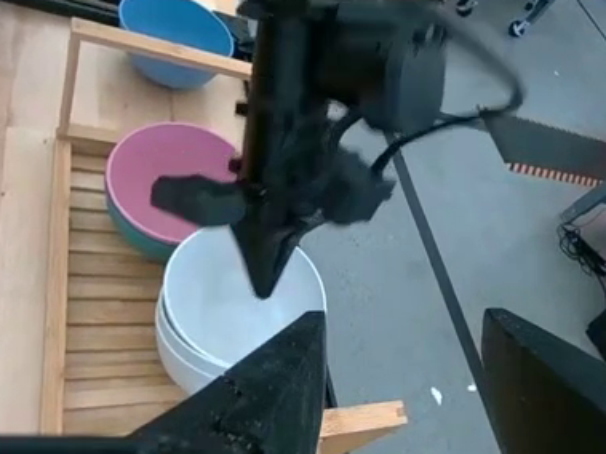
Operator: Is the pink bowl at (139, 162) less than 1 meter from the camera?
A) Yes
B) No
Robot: A) Yes
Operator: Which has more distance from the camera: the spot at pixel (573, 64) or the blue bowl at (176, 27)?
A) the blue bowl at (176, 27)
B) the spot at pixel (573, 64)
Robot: B) the spot at pixel (573, 64)
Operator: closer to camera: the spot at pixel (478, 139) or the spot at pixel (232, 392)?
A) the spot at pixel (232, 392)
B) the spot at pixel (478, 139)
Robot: A) the spot at pixel (232, 392)
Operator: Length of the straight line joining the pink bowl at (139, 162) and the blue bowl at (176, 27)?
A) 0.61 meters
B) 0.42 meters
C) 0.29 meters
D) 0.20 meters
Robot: C) 0.29 meters
